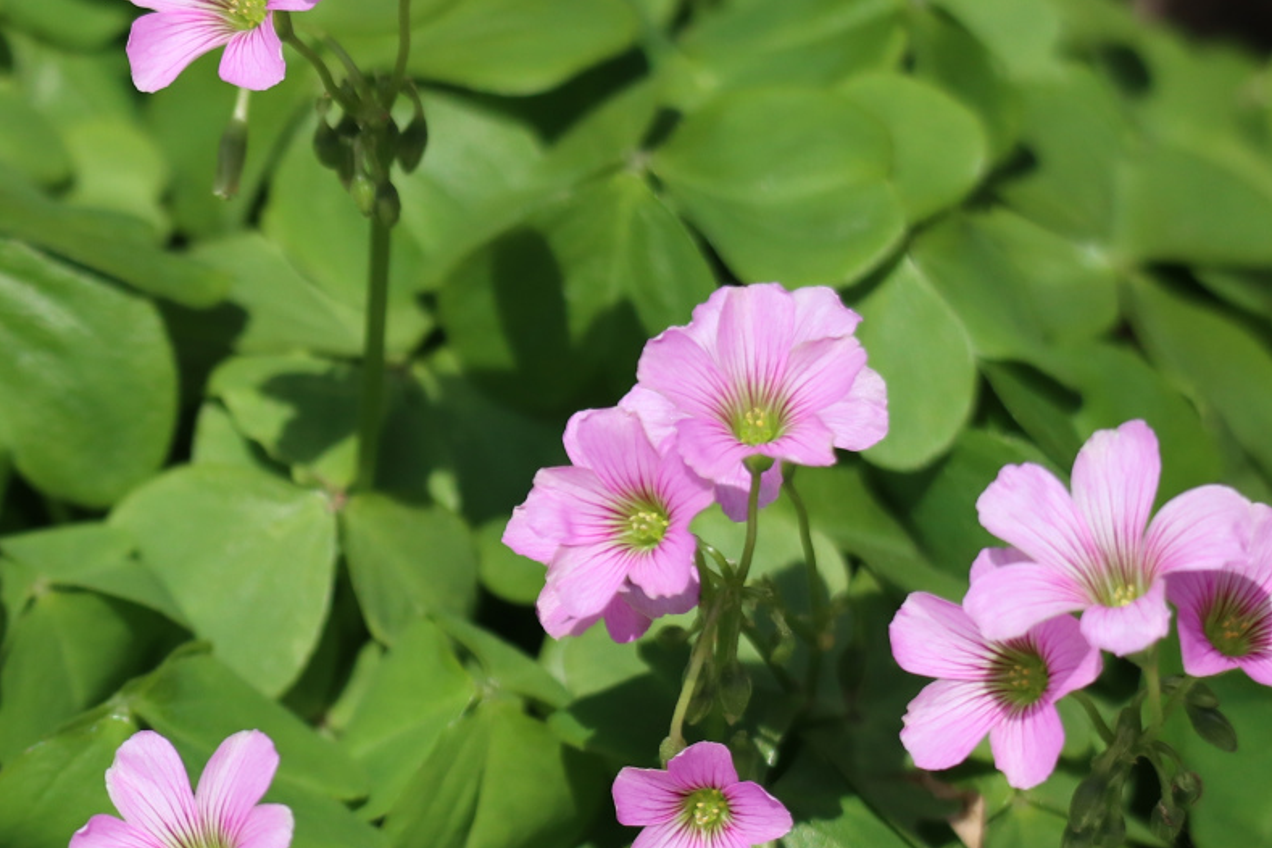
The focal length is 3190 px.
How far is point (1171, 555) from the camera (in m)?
0.196
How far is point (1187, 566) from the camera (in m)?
0.195
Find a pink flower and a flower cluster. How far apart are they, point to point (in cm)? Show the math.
Pink flower: at (1100, 539), depth ≈ 19.6 cm
Flower cluster: at (645, 536), depth ≈ 20.8 cm
Offset in the image plane ≈ 2.7 cm
Depth offset = 20.8 − 19.6 = 1.2 cm
Straight-line distance = √(offset in the image plane² + depth offset²) = √(2.7² + 1.2²) = 3.0 cm
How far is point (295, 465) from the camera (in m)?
0.243
